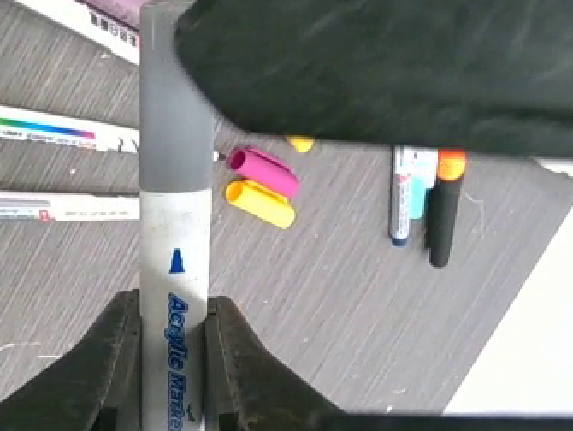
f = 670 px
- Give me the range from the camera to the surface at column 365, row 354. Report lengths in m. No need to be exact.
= 0.48
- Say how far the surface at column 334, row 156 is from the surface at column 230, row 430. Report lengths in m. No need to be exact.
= 0.29
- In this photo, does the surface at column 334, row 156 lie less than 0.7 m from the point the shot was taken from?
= Yes
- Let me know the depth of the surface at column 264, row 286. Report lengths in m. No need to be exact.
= 0.36
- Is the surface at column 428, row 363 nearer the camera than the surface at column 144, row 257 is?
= No
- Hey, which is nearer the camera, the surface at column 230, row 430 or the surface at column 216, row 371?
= surface at column 230, row 430
